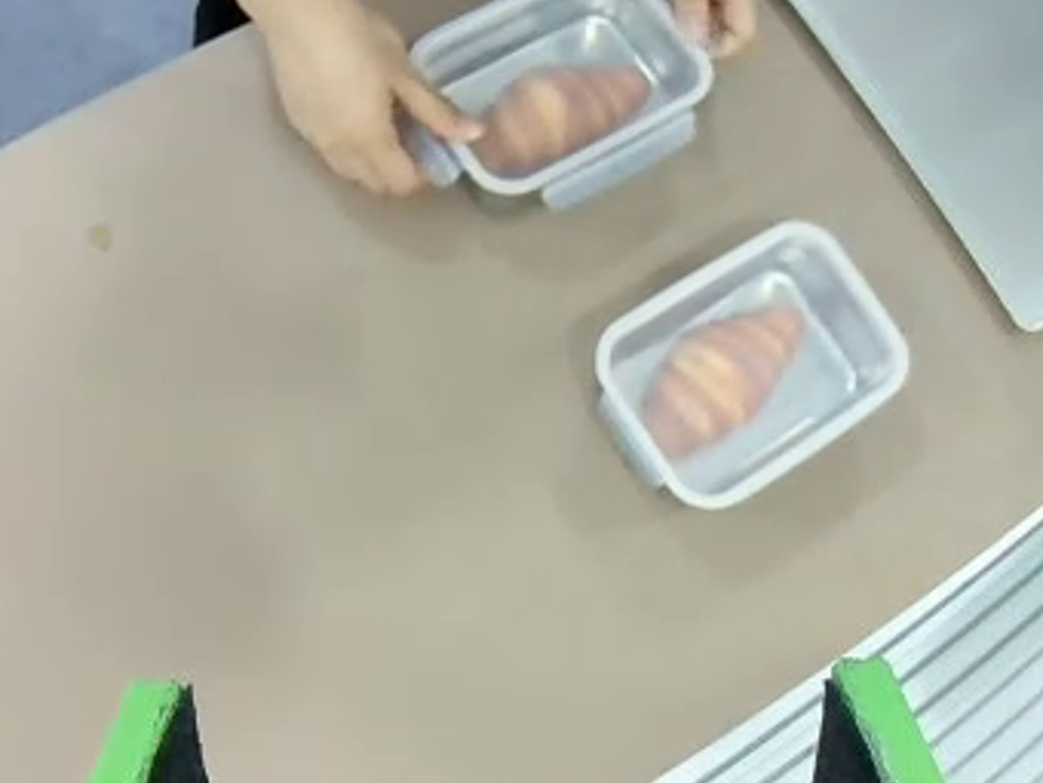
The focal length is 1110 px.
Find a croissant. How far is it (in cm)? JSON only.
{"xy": [719, 373], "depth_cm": 69.4}
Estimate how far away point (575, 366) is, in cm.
73.4
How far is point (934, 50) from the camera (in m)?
0.83
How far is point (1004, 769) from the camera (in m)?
0.83
